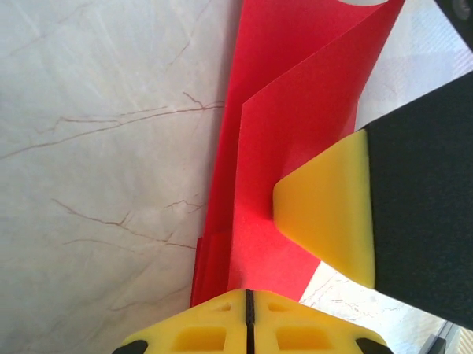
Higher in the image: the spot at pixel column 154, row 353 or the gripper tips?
the gripper tips
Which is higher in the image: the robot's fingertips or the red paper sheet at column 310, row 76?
the red paper sheet at column 310, row 76
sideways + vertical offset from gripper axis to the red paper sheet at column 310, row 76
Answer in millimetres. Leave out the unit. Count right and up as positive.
[21, 61]
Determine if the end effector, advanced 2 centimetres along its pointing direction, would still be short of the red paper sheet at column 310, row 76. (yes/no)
yes
